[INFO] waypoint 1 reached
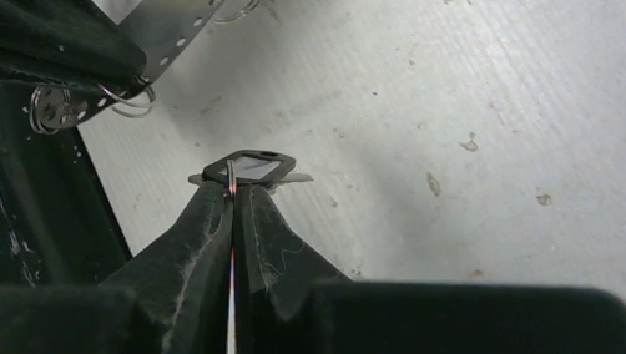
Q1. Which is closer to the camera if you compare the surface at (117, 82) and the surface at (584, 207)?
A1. surface at (117, 82)

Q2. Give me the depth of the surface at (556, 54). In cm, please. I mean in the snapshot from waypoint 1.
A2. 23.8

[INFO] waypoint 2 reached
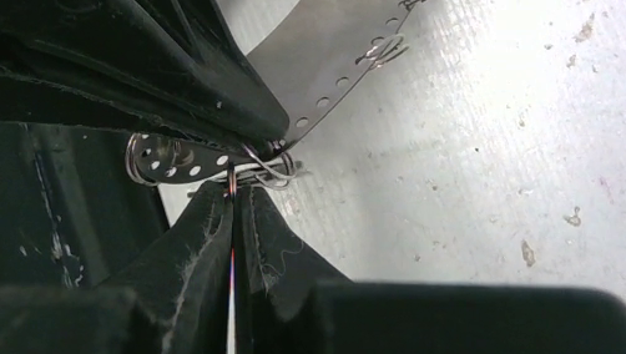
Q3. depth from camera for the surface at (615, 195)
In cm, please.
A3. 24.1

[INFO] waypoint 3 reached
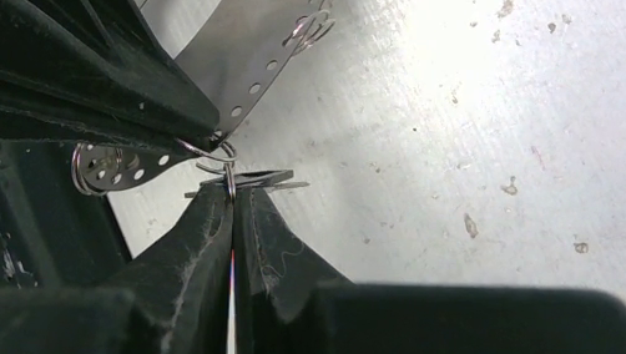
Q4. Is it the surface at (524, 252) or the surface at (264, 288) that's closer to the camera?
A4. surface at (264, 288)

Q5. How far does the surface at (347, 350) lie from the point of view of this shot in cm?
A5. 3.6

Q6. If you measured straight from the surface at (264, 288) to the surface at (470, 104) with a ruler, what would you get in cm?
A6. 19.0

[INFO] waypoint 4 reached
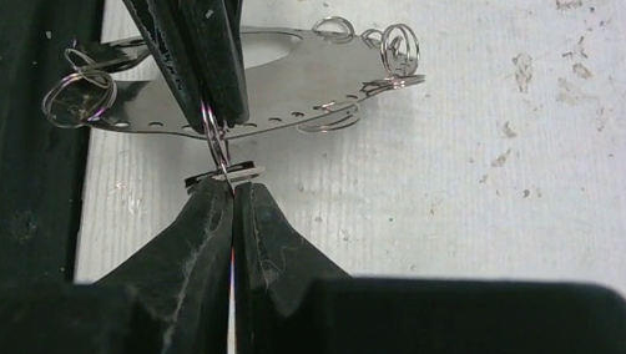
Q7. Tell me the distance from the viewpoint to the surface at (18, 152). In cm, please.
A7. 25.5

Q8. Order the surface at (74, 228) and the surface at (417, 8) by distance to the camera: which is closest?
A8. surface at (74, 228)

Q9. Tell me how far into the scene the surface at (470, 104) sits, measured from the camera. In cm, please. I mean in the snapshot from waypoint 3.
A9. 24.7

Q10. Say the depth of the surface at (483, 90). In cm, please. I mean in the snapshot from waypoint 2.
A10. 24.7

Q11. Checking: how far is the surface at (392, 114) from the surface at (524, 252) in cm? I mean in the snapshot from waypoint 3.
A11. 8.2

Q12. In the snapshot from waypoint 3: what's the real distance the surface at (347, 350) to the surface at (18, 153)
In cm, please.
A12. 28.8

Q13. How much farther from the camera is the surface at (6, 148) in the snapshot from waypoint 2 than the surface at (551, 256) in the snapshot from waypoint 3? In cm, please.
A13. 4.1

